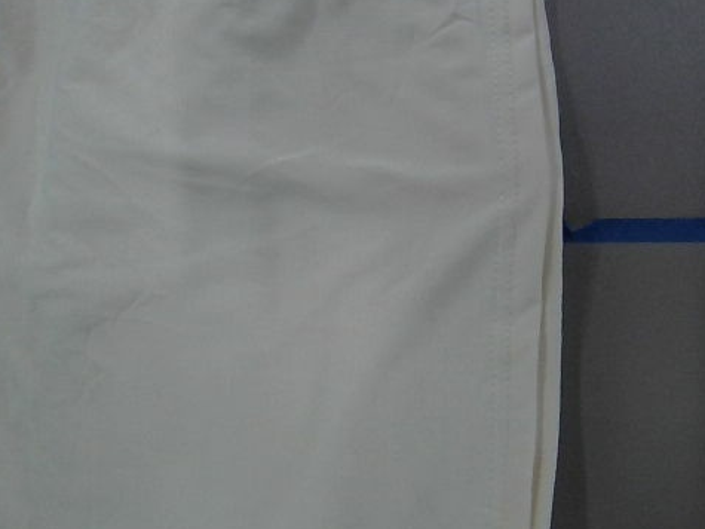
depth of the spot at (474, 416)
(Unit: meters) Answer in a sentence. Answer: In this image, the depth of the spot at (474, 416) is roughly 0.288 m.
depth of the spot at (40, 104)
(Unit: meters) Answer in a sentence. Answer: In this image, the depth of the spot at (40, 104) is roughly 0.367 m.
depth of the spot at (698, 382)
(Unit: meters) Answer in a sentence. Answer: In this image, the depth of the spot at (698, 382) is roughly 0.268 m.
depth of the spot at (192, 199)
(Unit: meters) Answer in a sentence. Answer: In this image, the depth of the spot at (192, 199) is roughly 0.332 m.
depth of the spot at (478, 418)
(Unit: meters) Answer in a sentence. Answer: In this image, the depth of the spot at (478, 418) is roughly 0.287 m.
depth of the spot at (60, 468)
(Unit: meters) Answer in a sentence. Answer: In this image, the depth of the spot at (60, 468) is roughly 0.350 m.
